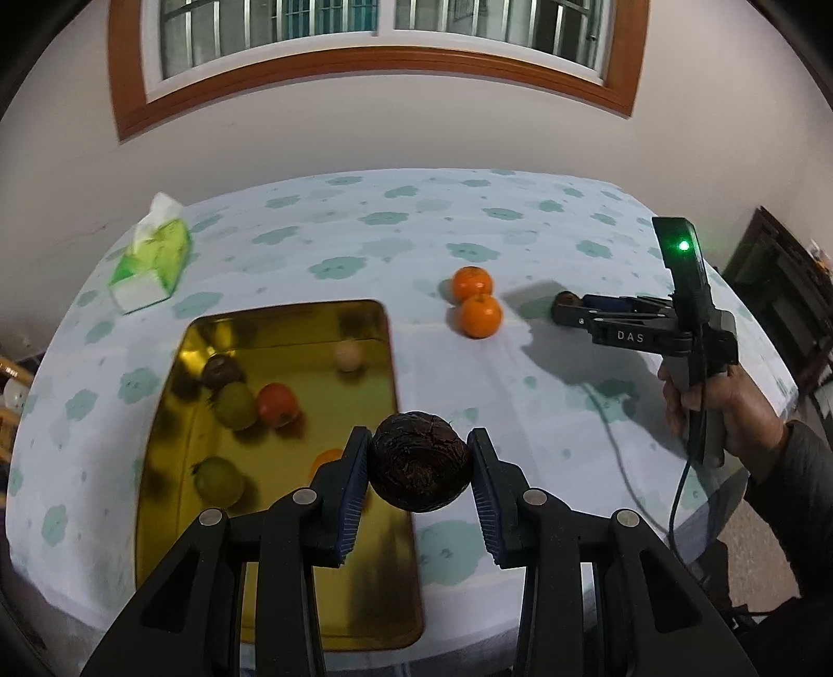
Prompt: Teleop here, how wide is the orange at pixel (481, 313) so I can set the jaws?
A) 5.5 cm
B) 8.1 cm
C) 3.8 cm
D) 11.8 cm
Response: C

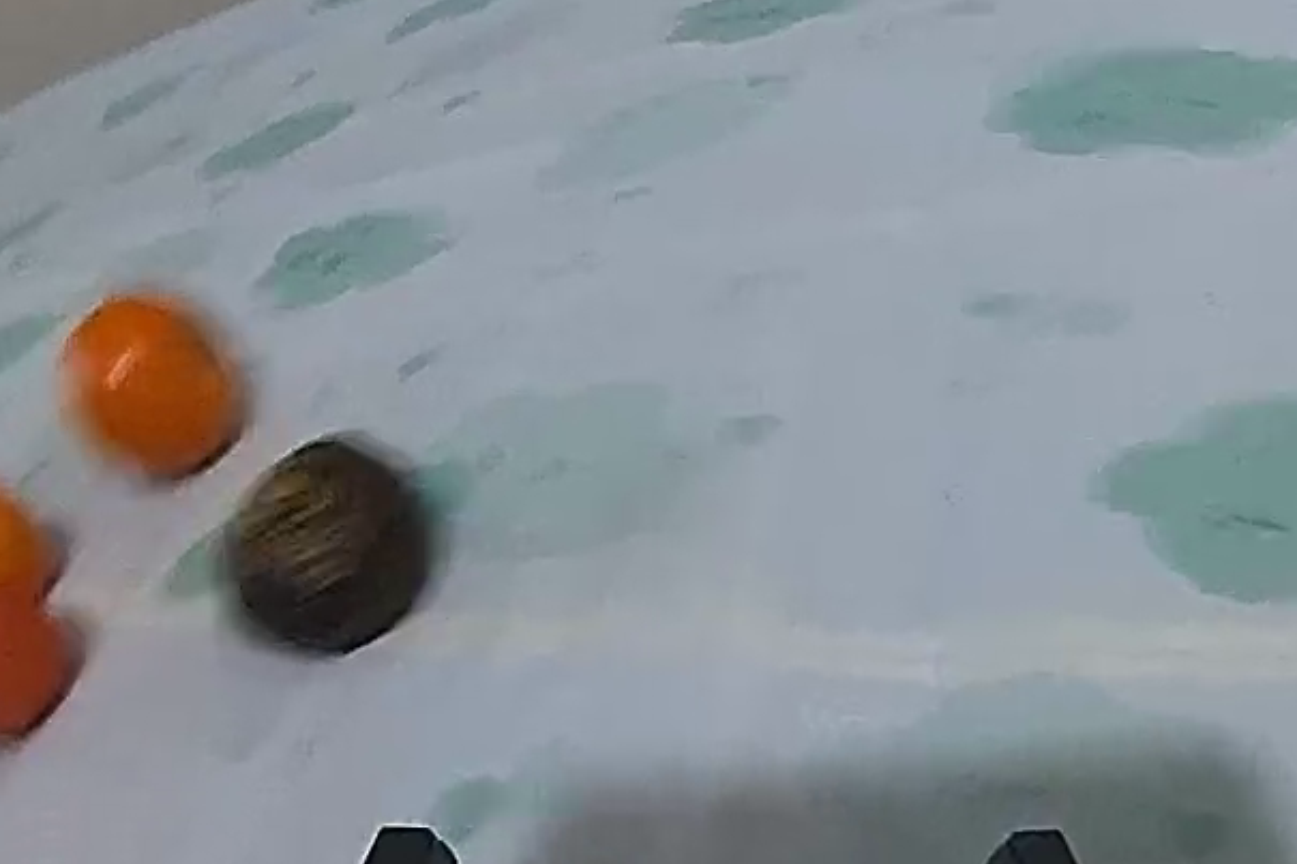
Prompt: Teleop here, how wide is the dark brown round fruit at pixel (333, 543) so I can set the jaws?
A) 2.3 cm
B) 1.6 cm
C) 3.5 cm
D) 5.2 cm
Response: C

